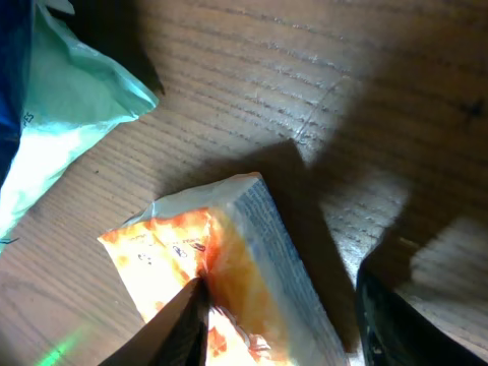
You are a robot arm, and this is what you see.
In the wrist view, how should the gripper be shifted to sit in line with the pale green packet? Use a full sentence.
To line the gripper up with the pale green packet, it should move 2.0 in left and 2.2 in up.
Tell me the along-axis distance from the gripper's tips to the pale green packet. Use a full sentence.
Measured along the approach axis, the fingertips are short of the pale green packet by 0.7 in.
